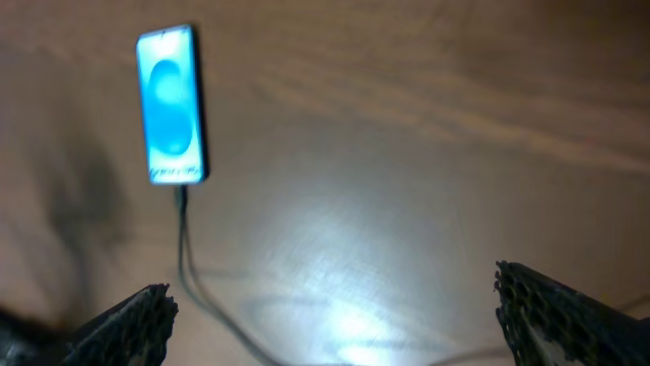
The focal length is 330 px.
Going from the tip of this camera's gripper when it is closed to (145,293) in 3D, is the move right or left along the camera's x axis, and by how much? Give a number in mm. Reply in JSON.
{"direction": "left", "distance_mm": 47}

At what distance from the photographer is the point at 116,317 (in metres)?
0.074

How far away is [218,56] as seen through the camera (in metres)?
0.327

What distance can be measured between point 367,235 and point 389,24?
0.182 meters

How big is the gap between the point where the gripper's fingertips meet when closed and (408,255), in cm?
21.3

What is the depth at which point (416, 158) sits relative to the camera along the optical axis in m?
0.279

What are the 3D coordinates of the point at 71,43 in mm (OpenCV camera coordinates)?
(-297, -164, 387)

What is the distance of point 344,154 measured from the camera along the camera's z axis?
29.8 centimetres

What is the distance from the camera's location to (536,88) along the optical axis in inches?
9.69

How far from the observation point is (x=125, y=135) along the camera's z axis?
377mm

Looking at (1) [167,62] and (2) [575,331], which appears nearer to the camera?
(2) [575,331]

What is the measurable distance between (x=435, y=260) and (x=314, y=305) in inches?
4.96

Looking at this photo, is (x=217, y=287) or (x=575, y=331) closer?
(x=575, y=331)

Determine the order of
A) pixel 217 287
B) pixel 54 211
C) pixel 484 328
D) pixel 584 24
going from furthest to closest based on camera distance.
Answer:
pixel 54 211 → pixel 217 287 → pixel 484 328 → pixel 584 24

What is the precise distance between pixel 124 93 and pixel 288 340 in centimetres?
32.7

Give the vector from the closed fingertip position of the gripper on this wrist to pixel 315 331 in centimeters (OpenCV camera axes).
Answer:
(-0.6, 11.6, 23.5)

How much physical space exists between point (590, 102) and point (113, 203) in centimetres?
48.2

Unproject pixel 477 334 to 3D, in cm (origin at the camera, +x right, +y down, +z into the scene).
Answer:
(13.3, 13.1, 28.0)

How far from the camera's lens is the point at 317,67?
297 millimetres

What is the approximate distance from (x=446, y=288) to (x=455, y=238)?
45mm

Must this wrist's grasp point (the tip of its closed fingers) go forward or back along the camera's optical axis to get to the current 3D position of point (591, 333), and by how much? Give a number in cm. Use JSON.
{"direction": "back", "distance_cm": 3.3}

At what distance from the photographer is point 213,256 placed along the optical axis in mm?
358

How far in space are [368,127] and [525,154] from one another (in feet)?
0.411

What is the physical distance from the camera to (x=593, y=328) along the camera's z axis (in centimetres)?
6.1

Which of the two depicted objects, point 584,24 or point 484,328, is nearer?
point 584,24

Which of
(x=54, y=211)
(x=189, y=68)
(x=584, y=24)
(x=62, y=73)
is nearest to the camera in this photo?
(x=584, y=24)

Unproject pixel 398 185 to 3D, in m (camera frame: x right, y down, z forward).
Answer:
(0.067, 0.004, 0.287)
